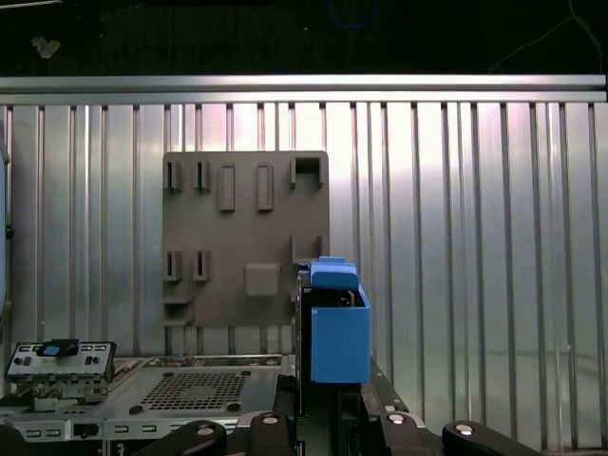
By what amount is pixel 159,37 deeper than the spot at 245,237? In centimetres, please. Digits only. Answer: 82.2
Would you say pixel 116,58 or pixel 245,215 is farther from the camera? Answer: pixel 116,58
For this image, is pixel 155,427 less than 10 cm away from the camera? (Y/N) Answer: N
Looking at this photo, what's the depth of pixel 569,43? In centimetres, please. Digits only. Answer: 133.4
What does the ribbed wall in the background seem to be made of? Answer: It seems to be made of shiny metal.
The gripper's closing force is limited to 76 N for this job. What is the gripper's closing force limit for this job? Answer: The closing force limit is 76 N.
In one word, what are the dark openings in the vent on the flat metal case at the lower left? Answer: Holes
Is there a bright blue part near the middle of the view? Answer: Yes, there is.
